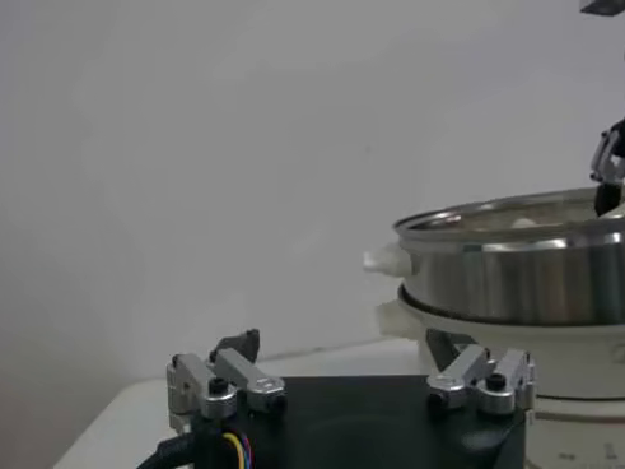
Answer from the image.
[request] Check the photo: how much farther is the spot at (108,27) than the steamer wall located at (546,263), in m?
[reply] 0.376 metres
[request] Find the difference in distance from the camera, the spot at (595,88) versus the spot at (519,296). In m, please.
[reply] 0.401 metres
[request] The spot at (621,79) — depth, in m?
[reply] 0.701 metres
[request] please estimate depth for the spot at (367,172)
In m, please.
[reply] 0.697 metres
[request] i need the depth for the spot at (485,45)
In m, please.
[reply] 0.684 metres
